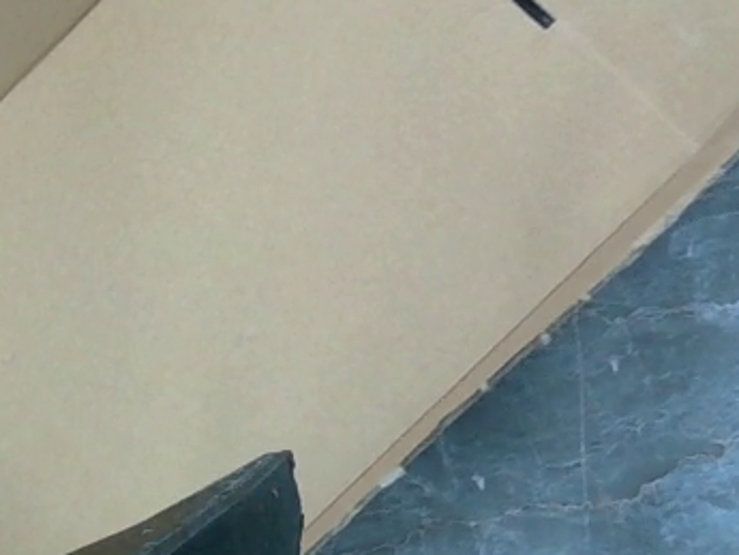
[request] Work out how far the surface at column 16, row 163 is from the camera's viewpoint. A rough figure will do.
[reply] 33 cm
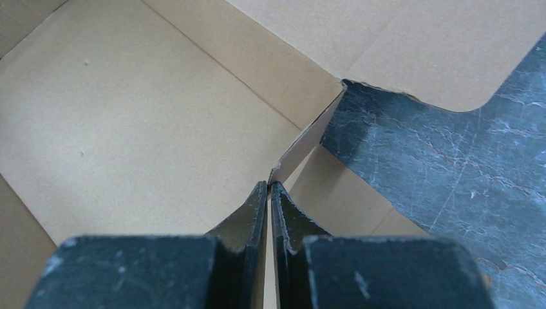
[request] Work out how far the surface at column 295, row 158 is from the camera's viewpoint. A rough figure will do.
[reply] 16 cm
